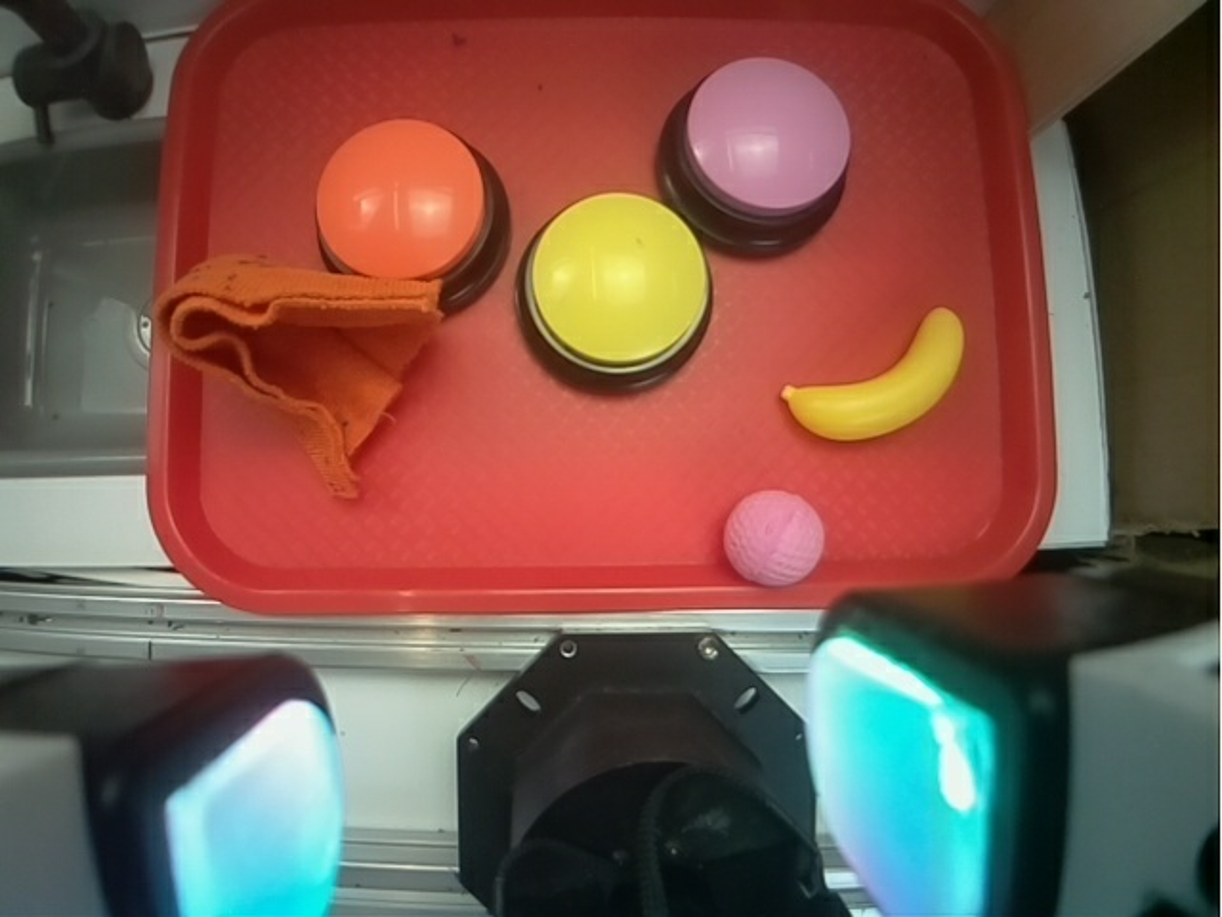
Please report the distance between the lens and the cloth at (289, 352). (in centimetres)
around 25.9 centimetres
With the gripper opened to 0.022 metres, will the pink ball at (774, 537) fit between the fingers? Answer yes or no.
no
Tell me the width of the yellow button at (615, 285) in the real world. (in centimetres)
around 7.4 centimetres
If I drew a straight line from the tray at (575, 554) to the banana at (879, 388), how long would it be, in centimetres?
around 15.5 centimetres
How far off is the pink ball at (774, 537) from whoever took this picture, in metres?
around 0.260 metres
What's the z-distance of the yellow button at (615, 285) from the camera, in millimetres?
around 257 millimetres
